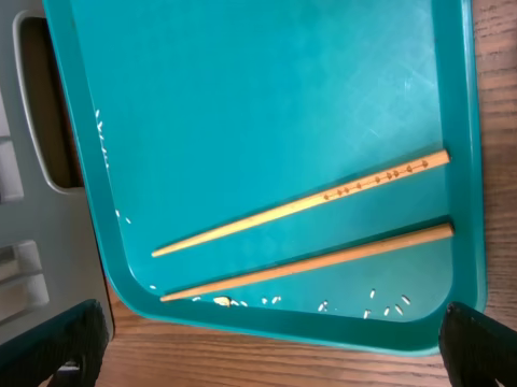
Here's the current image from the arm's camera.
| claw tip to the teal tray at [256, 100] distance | 0.167 m |
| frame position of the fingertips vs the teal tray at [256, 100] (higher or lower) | lower |
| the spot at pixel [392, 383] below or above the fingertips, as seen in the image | below |
